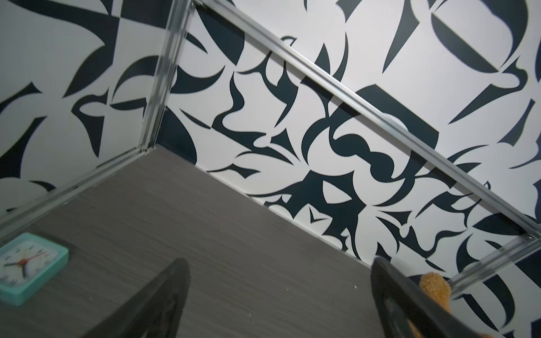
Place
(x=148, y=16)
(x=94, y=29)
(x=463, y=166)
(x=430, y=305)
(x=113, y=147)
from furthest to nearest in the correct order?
(x=463, y=166), (x=113, y=147), (x=148, y=16), (x=94, y=29), (x=430, y=305)

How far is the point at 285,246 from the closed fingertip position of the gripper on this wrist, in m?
0.487

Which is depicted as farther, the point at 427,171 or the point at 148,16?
the point at 427,171

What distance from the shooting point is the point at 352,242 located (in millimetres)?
706

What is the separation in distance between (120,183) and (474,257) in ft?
3.749

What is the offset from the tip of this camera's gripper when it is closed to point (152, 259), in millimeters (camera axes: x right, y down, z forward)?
(-228, 117, 252)

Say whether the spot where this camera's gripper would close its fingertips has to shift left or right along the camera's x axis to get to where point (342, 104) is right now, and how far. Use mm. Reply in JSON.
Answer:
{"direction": "right", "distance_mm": 180}

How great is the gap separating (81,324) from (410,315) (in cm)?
38.5

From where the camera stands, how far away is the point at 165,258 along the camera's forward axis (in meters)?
0.359

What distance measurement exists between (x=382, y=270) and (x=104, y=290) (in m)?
0.389

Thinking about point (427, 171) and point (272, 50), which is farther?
point (427, 171)

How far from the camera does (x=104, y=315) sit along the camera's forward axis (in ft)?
0.870

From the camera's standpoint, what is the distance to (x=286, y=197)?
0.654m

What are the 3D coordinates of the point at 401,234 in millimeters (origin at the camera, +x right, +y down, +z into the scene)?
(447, 244, 680)

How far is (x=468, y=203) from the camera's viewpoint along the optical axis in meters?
0.608

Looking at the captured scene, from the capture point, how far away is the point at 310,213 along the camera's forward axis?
672 mm

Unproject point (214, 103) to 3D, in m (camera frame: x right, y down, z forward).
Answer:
(-0.181, -0.159, 0.549)

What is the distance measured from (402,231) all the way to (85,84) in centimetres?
93.9

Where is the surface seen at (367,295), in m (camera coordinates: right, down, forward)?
(0.276, 0.380, 0.576)

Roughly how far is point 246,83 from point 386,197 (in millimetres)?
553

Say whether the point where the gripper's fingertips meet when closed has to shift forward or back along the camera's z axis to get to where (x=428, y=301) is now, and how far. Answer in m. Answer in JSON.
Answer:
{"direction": "back", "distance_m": 0.030}

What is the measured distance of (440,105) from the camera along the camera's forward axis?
496 mm

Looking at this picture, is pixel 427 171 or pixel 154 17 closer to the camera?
pixel 154 17

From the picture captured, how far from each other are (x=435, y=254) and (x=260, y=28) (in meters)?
0.922

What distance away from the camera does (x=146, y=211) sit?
1.330 ft

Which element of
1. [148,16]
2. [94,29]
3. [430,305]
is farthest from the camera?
[148,16]

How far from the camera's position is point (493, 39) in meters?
0.428
